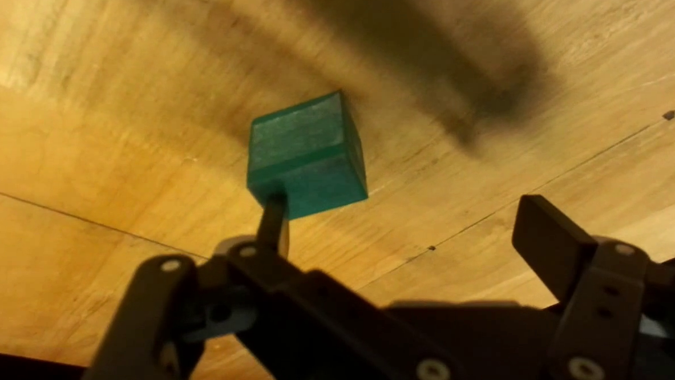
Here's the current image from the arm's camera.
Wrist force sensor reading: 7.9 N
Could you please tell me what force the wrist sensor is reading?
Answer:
7.9 N
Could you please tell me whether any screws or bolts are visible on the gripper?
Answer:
Yes, there are.
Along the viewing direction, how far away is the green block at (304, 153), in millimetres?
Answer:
around 145 millimeters
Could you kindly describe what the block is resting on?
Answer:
The green block is on a wooden surface.
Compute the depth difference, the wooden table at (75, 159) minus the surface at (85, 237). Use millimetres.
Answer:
around -39 millimeters
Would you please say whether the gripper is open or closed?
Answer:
It is open.
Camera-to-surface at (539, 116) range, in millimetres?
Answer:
around 181 millimeters
